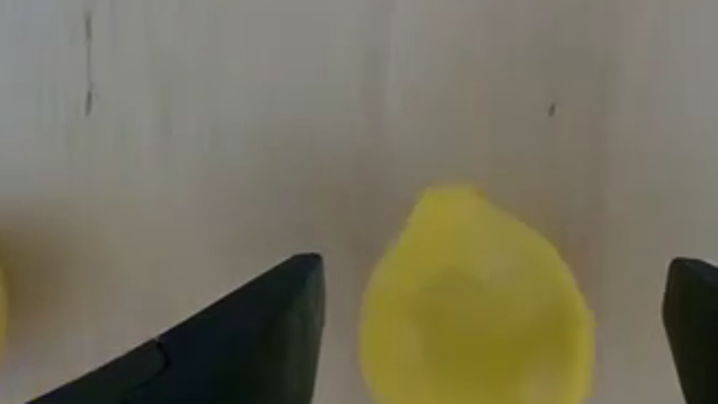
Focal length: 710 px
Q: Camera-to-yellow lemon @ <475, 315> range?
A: approx. 111 mm
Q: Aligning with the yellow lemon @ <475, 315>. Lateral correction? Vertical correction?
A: 2 mm left, then 4 mm down
